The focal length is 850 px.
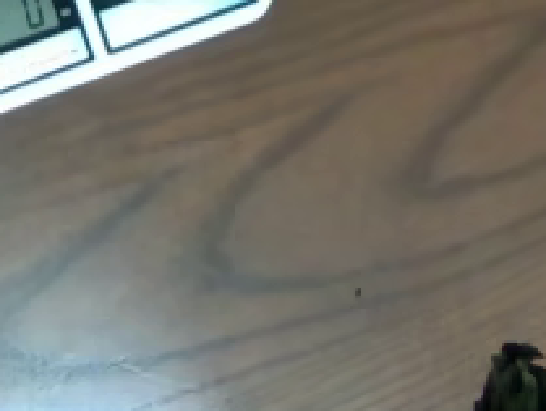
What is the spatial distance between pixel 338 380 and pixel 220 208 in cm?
8.8

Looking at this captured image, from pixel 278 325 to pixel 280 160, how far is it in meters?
0.07

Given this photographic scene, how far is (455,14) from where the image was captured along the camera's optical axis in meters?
0.39

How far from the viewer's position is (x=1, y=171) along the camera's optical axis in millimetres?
327

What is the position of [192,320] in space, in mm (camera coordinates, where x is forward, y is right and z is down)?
(358, -35, 47)

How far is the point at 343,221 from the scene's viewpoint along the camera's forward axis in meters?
0.38

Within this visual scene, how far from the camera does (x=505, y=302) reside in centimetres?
40.5

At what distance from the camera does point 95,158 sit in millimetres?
339

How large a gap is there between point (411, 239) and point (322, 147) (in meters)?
0.06

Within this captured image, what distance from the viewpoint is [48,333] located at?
33.8cm

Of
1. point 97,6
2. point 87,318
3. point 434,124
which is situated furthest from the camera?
point 434,124

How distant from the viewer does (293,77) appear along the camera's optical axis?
36.6 centimetres

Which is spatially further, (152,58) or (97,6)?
(152,58)

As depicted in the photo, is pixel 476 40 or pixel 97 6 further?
pixel 476 40

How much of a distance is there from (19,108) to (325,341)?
161 mm

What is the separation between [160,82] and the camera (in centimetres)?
34.6

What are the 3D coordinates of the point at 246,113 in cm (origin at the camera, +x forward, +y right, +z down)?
(36.0, -1.2, -3.8)

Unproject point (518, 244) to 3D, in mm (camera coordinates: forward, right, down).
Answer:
(405, 102, 15)

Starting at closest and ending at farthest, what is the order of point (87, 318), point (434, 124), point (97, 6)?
point (97, 6) < point (87, 318) < point (434, 124)

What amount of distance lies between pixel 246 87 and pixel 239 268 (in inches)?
2.95

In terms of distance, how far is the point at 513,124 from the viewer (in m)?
0.40

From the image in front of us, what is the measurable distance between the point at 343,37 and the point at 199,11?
6.9 cm
